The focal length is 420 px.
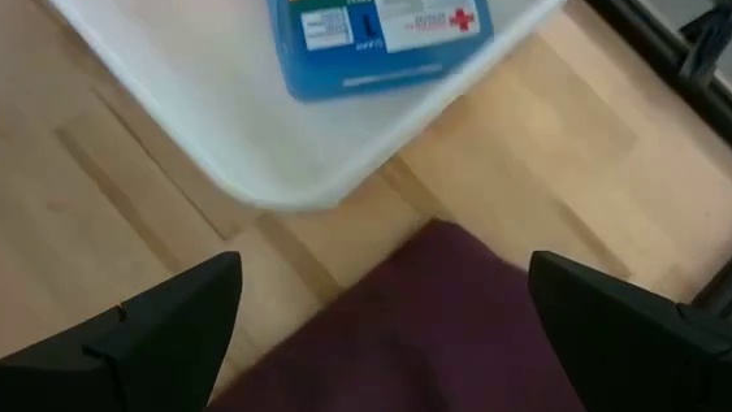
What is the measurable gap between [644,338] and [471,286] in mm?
239

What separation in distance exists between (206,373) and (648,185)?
37.6 cm

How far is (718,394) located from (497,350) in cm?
25.2

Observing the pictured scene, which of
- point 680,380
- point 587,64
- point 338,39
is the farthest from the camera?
point 587,64

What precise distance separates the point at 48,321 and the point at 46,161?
0.122 meters

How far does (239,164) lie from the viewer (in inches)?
12.49

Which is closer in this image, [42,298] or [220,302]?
[220,302]

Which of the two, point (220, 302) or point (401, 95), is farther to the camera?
point (401, 95)

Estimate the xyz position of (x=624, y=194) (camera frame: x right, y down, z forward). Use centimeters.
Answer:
(21.1, -1.0, 34.6)

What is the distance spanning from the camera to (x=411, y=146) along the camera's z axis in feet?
1.114

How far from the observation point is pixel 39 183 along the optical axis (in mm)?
316

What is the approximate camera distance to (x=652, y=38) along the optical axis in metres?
0.356

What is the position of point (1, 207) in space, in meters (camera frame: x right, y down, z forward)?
(-0.277, 0.001, 0.312)

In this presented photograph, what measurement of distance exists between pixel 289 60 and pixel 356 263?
0.156 metres

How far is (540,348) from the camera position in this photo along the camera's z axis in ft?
0.974

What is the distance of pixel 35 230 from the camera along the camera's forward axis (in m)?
0.312

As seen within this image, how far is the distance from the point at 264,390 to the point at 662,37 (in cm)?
42.2

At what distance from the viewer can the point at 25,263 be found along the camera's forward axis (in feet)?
1.012

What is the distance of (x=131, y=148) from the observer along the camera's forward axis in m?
0.325

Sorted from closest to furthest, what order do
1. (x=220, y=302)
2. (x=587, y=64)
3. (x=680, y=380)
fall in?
(x=680, y=380) → (x=220, y=302) → (x=587, y=64)

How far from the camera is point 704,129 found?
357 millimetres

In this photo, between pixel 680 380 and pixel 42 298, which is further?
pixel 42 298

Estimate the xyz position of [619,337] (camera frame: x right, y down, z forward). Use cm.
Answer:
(4.6, 2.4, 7.7)
